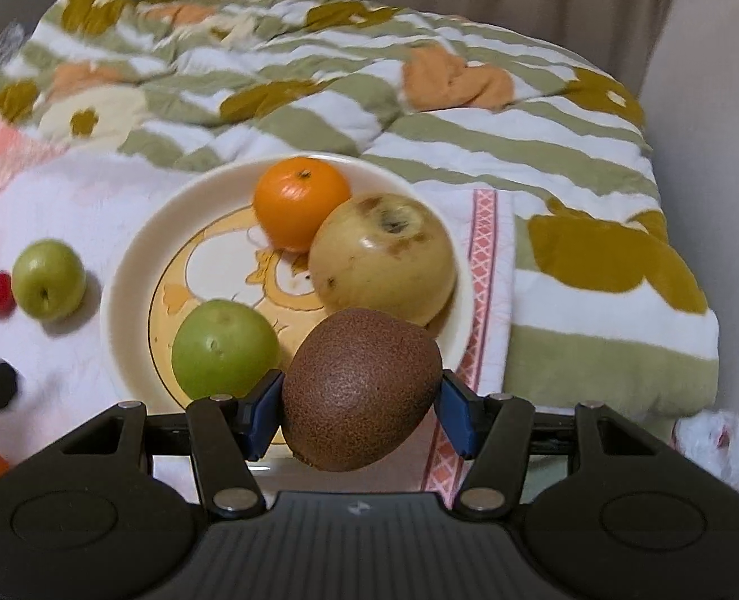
What distance separates the surface at (127, 435) from the camera (mm)? Just the number.
=> 73
distance camera the surface at (338, 13)
Give it in mm. Just the number.
=> 897
The surface at (355, 111) or the surface at (667, 56), farther from camera?
=> surface at (667, 56)
please estimate depth for the surface at (455, 22)
Give it in mm. Just the number.
=> 913
Which sits in front relative to the camera, the surface at (528, 98) or the surface at (98, 394)?
=> surface at (98, 394)
